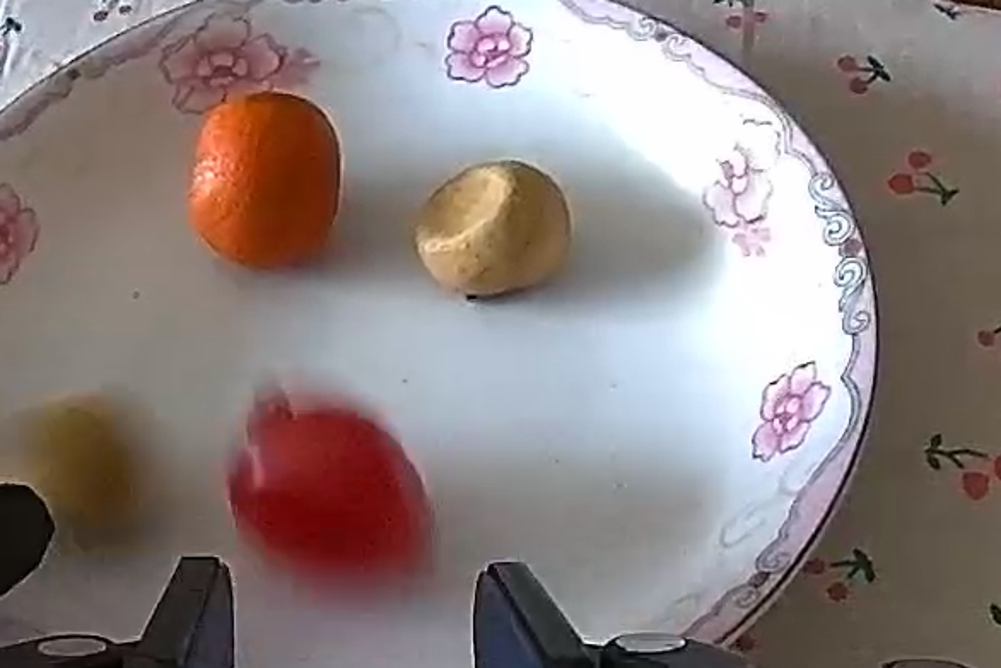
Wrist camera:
- Where is the white flowered plate at pixel 646,424 relative to the red fruit at pixel 323,486 in the image, left or right?
- right
- Which side of the image would the orange at pixel 265,147 move toward on its way to the white flowered plate at pixel 646,424, the left or the right?
- right
- Does the orange at pixel 265,147 measure narrower than 5.5 cm?
- yes
- To bring the white flowered plate at pixel 646,424 over to the orange at pixel 265,147, does the robot need to move it down or up in the image?
- up
